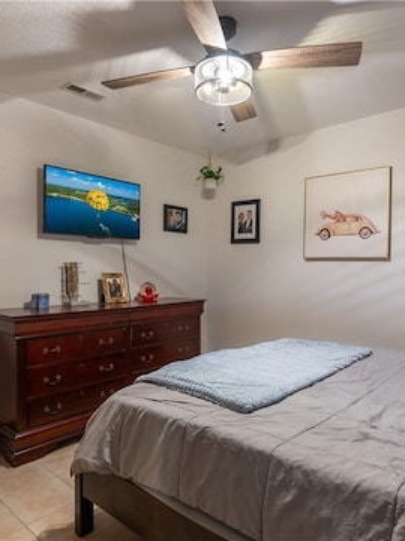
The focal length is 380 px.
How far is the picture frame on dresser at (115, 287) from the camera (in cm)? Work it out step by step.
Opposite edges: (115, 272), (115, 303)
Actual span ≈ 28.0 cm
Span in pixels = 303 - 272 = 31 px
Distance = focal length * actual span / span in pixels = 380 * 28.0 / 31 = 343.2 cm
